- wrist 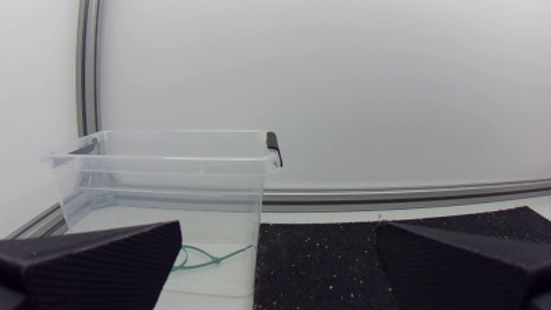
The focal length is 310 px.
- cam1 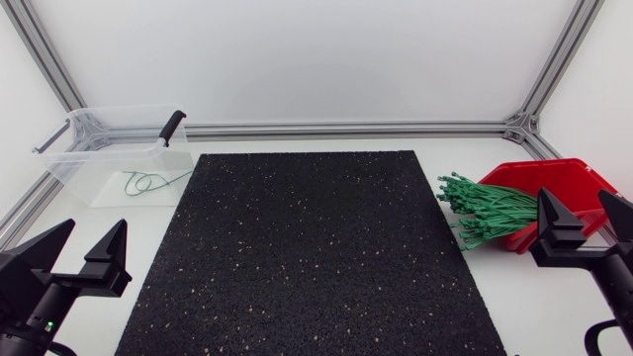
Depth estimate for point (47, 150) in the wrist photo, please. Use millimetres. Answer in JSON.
{"result_mm": 461}

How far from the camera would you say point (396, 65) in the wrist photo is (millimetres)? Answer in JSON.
{"result_mm": 585}

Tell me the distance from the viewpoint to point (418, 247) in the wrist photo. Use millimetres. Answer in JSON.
{"result_mm": 85}

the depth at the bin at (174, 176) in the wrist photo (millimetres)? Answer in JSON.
{"result_mm": 289}

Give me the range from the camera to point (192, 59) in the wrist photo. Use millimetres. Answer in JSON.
{"result_mm": 575}

